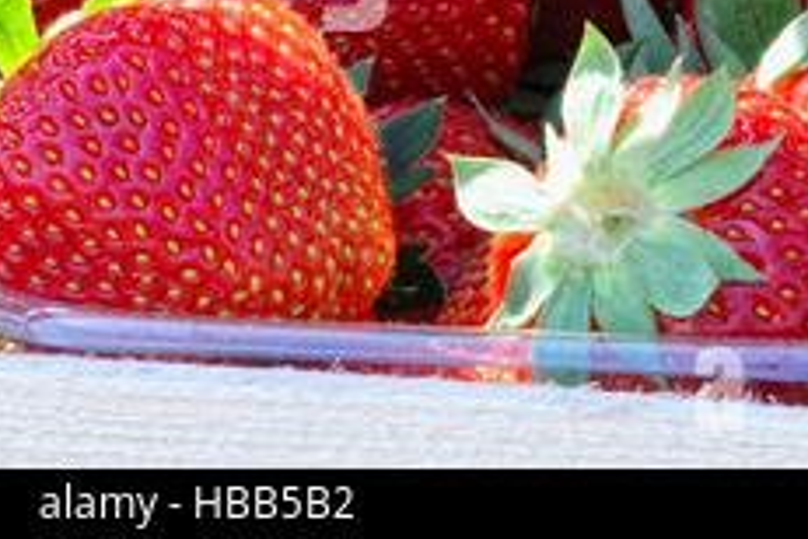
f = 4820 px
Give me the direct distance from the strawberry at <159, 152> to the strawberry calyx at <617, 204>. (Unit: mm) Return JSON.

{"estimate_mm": 42}

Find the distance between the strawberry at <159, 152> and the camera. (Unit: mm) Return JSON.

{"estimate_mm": 442}

